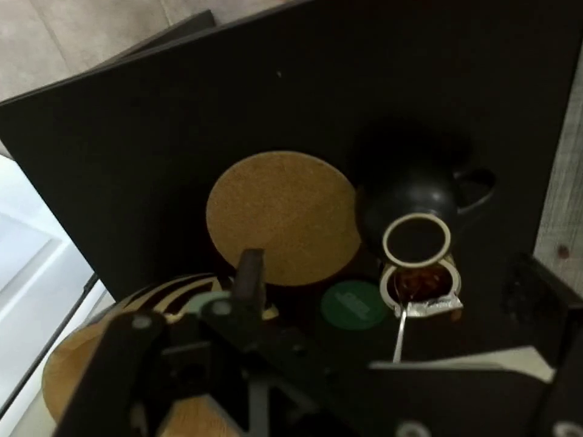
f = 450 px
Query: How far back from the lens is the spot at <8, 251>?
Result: 47.3 inches
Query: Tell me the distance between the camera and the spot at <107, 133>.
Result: 19.1 inches
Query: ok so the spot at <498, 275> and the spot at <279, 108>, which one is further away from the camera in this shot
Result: The spot at <498, 275>
